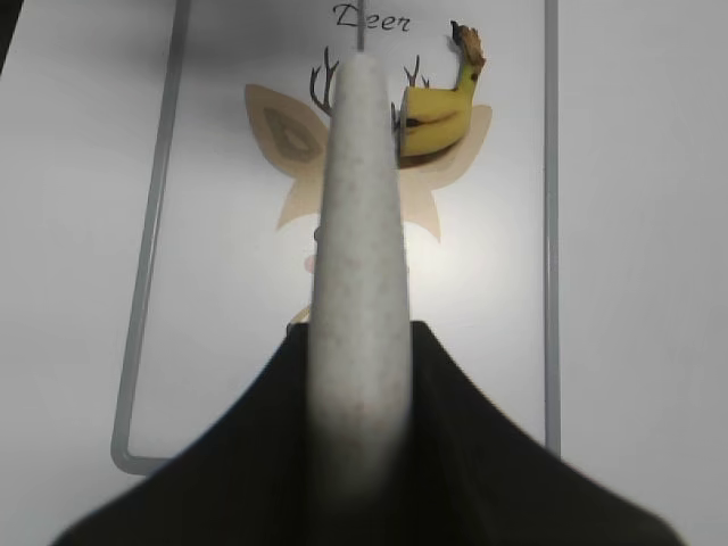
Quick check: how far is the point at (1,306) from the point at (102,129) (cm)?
approximately 11.1 cm

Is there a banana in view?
yep

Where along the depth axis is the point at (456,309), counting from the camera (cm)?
approximately 30.5 cm

